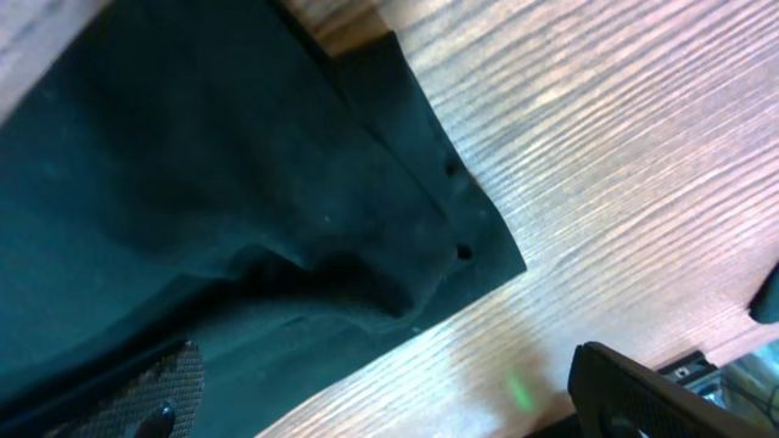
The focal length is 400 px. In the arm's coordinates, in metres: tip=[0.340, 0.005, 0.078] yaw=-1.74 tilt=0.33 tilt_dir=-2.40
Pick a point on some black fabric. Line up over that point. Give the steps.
Black fabric: at (247, 211)
Spot straight below the gripper: (333, 189)
Offset right in the picture ≈ -0.033 m
Offset up in the picture ≈ -0.003 m
Picture right, in the arm's axes = (cos(yaw), sin(yaw)) = (cos(-1.74), sin(-1.74)) = (-0.168, -0.986)
Picture up, in the arm's axes = (-sin(yaw), cos(yaw)) = (0.986, -0.168)
Move = offset right × picture right + offset up × picture up = -0.033 × (-0.168, -0.986) + (-0.003) × (0.986, -0.168) = (0.003, 0.033) m
Target = tip + move = (0.340, 0.005) + (0.003, 0.033) = (0.343, 0.038) m
Length of the move = √(0.003² + 0.033²) = 0.033 m
Lined up already (within 0.02 m)? 0.033 ≥ 0.02, so no
